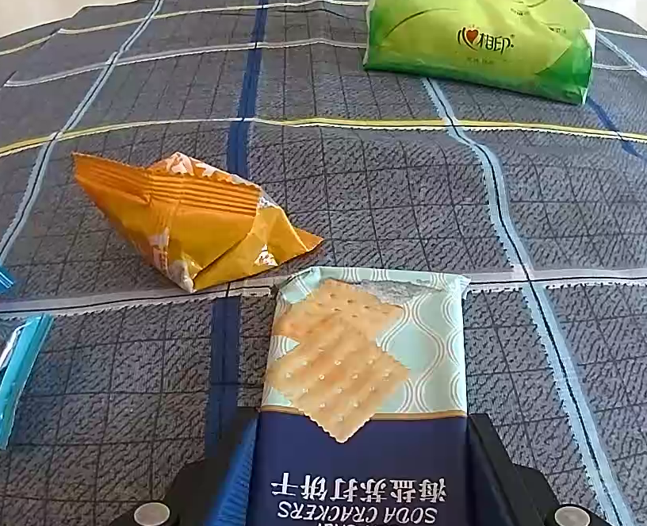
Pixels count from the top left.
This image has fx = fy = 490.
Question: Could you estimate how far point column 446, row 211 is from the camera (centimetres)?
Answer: 18.7cm

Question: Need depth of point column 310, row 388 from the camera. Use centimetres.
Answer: 11.8cm

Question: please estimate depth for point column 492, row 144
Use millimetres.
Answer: 221mm

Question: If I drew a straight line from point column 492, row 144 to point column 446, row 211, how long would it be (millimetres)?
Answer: 60mm

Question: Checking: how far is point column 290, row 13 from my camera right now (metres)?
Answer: 0.355m

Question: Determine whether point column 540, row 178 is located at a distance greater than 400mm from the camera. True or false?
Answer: False

